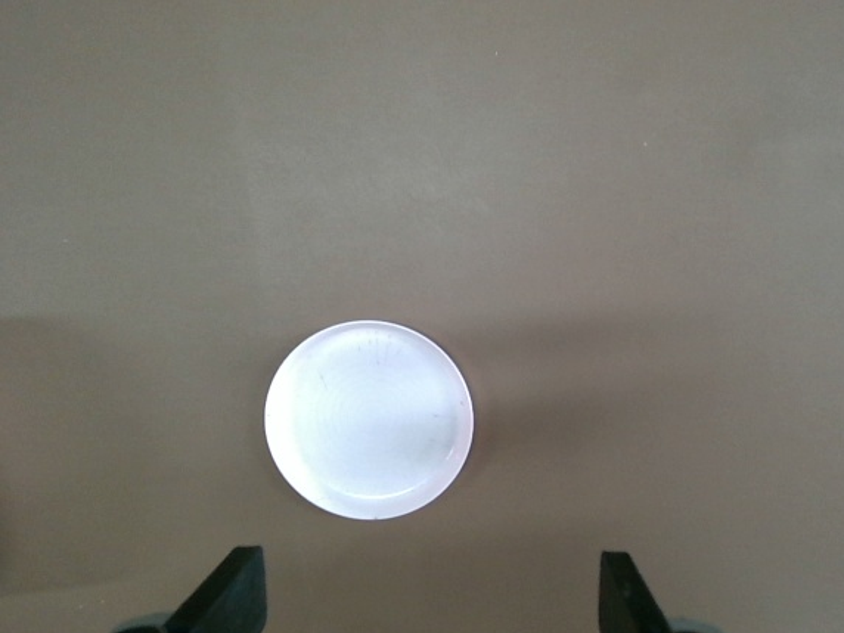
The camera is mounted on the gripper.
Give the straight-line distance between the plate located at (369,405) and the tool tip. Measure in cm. 37.0 centimetres
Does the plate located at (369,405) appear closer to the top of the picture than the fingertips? yes
